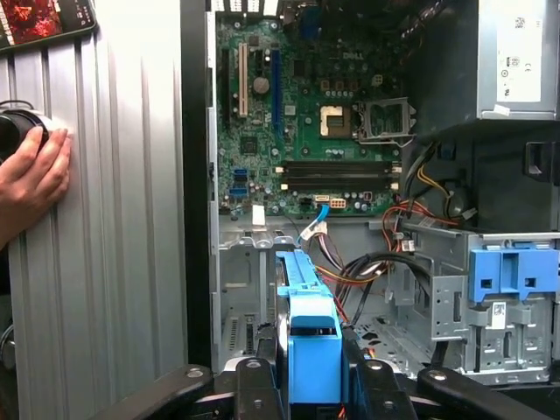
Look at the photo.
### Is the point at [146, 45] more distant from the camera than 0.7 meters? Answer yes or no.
no

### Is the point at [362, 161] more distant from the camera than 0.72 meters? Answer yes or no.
no

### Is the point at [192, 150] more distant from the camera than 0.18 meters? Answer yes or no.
yes

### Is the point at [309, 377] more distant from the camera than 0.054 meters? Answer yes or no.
yes

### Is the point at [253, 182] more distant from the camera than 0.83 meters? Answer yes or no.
no

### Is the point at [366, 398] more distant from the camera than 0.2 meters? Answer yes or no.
no

